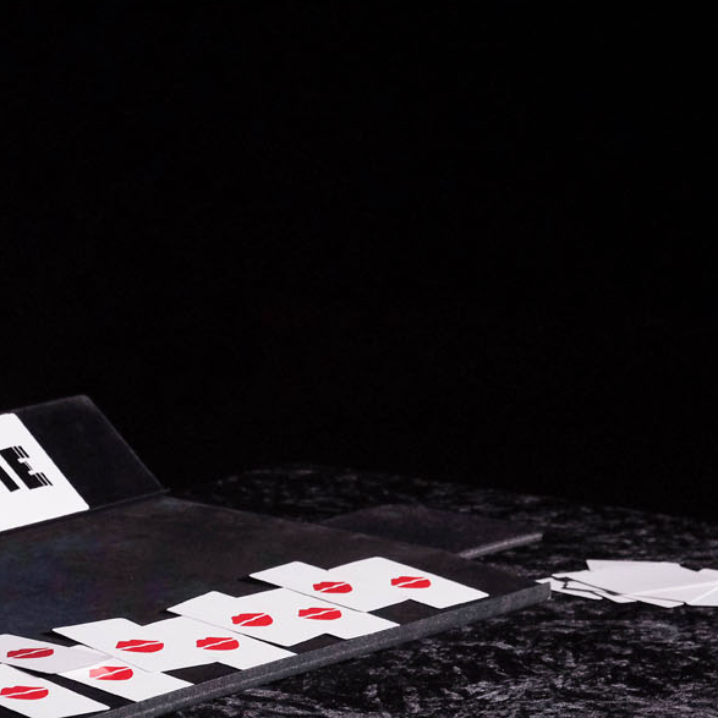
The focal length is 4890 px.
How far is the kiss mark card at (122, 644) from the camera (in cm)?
298.6
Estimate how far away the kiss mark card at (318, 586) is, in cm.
309.1
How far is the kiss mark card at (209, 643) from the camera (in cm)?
299.4
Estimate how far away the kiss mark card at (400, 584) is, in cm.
310.2
